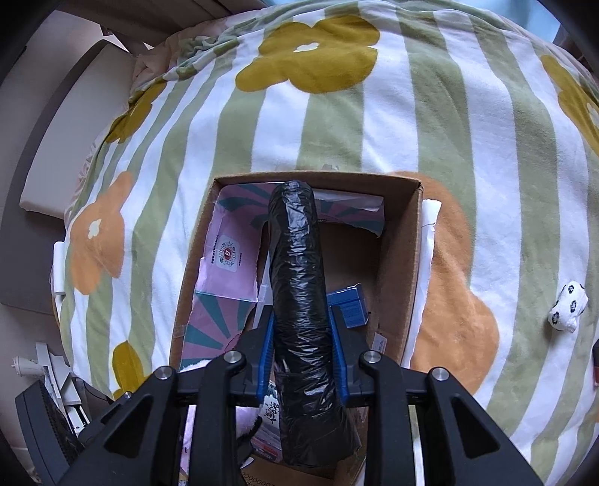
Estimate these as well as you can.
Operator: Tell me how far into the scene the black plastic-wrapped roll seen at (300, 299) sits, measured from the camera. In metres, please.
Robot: 0.095 m.
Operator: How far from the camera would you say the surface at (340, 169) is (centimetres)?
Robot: 20.7 cm.
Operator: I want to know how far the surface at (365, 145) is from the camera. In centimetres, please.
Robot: 20.1 cm.
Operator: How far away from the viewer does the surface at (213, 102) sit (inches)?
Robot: 10.9 in.
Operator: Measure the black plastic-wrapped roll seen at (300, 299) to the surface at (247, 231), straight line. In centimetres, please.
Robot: 12.4 cm.
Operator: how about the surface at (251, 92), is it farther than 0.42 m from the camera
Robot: No.
